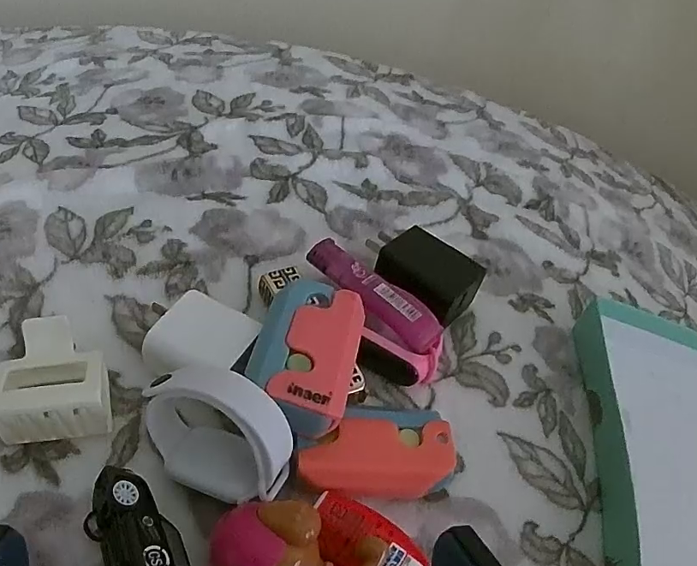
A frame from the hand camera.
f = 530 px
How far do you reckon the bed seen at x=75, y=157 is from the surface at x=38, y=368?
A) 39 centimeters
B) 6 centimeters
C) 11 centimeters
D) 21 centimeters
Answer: D
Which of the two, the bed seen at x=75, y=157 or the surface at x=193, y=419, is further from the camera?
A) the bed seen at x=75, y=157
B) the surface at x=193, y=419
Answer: A
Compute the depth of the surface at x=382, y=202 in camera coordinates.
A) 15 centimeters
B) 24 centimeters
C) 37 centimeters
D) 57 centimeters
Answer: C
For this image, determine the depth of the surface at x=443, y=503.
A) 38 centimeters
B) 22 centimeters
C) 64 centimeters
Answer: B
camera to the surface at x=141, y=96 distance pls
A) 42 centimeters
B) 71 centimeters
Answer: A
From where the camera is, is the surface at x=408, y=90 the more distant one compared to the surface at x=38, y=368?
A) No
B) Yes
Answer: B
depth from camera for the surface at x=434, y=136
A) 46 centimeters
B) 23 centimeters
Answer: A
